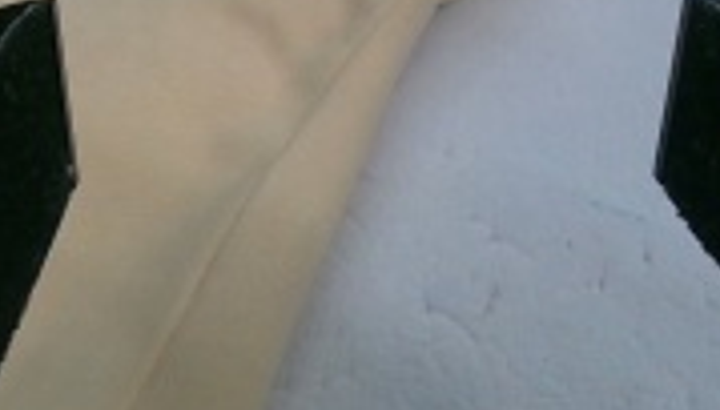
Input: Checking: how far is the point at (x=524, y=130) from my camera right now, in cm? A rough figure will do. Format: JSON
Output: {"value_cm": 18}
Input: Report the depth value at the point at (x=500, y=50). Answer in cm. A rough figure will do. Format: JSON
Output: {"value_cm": 19}
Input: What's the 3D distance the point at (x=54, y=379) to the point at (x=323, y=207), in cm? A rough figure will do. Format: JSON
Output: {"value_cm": 6}
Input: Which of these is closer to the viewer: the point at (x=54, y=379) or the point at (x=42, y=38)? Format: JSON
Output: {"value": "point at (x=42, y=38)"}
